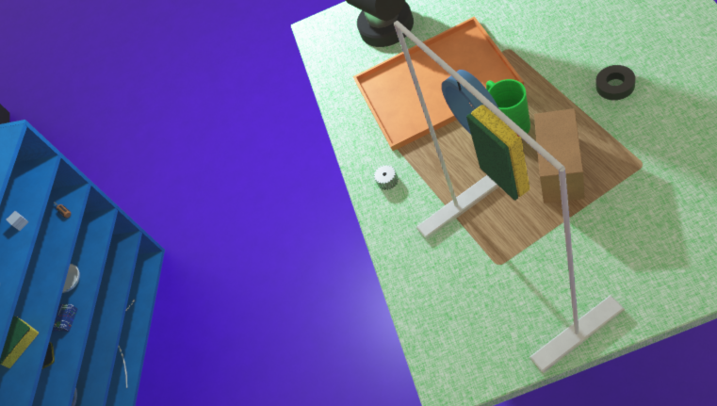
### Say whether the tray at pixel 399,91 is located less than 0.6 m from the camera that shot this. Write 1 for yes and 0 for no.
0

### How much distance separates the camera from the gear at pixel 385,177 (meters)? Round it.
about 1.3 m

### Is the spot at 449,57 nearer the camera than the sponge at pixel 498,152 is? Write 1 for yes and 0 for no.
0

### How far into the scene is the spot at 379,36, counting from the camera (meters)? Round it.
about 1.5 m

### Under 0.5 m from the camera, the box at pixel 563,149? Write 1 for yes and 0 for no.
0

